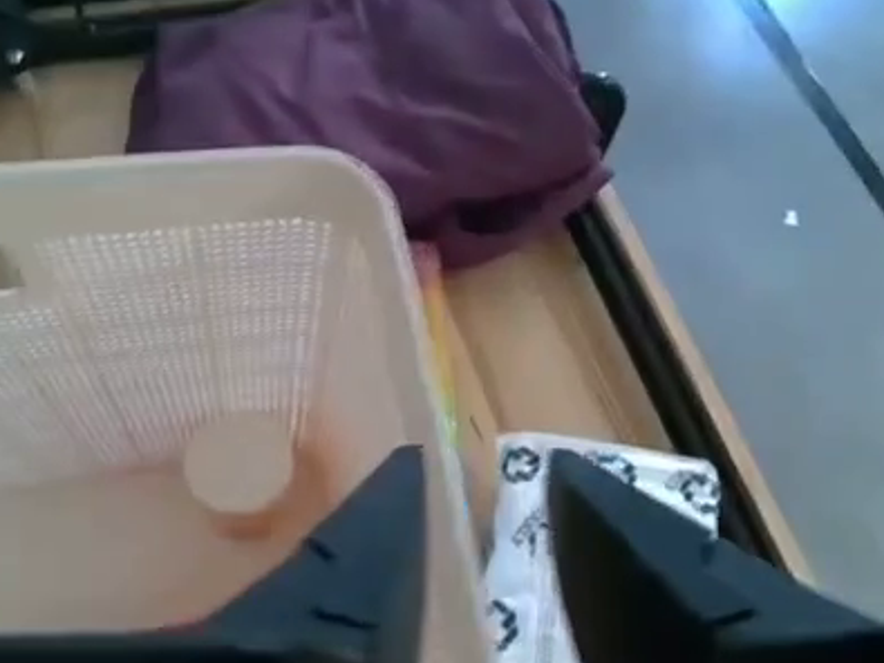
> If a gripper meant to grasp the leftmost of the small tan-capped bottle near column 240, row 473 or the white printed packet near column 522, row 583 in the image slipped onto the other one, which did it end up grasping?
the white printed packet
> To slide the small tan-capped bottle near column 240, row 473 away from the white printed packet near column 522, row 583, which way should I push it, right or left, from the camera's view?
left
